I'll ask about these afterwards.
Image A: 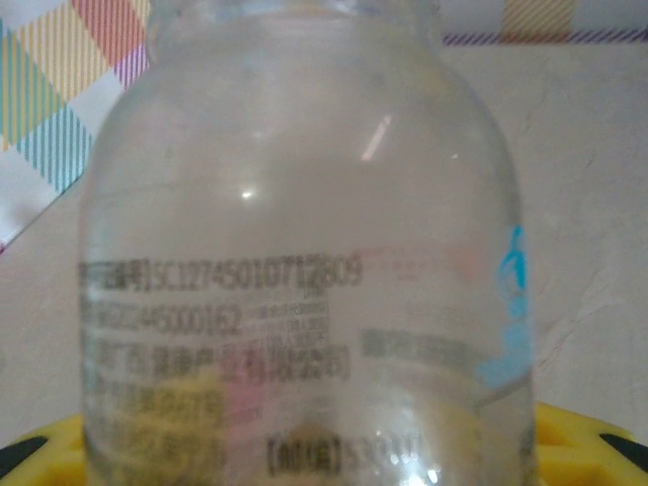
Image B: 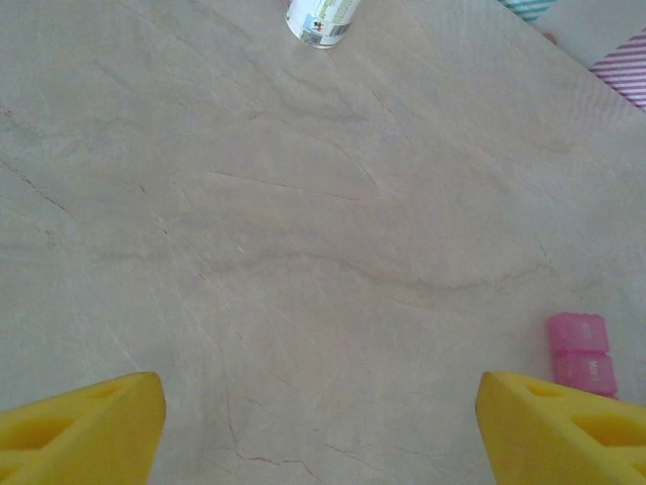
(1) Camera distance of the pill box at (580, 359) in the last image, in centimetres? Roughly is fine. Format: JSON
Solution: {"answer_cm": 29}
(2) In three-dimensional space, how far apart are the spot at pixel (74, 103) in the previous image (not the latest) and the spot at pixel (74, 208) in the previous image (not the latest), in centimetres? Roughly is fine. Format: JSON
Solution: {"answer_cm": 14}
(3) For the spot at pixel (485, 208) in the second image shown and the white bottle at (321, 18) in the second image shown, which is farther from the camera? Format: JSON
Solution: {"answer": "spot at pixel (485, 208) in the second image shown"}
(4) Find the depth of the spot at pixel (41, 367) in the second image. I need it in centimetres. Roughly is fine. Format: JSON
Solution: {"answer_cm": 18}
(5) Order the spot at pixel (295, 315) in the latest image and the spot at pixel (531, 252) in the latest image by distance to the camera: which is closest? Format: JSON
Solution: {"answer": "spot at pixel (295, 315) in the latest image"}
